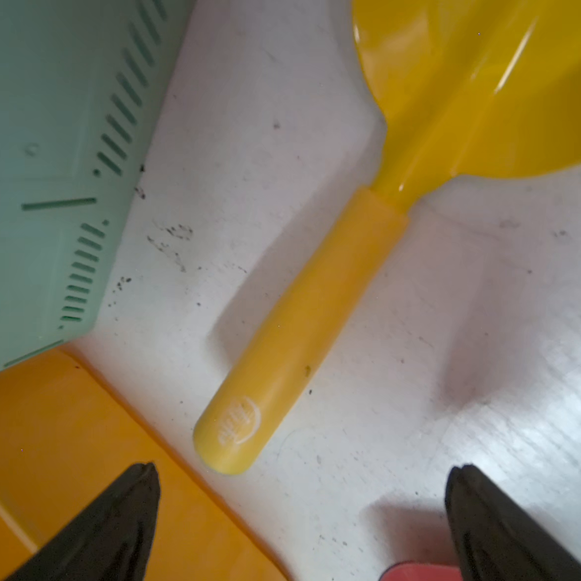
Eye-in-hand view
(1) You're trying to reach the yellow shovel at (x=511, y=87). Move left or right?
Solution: right
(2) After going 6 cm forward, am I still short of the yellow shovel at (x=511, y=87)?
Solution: no
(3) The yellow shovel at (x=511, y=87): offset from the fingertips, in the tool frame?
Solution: right 4.7 cm, up 9.4 cm and forward 2.9 cm
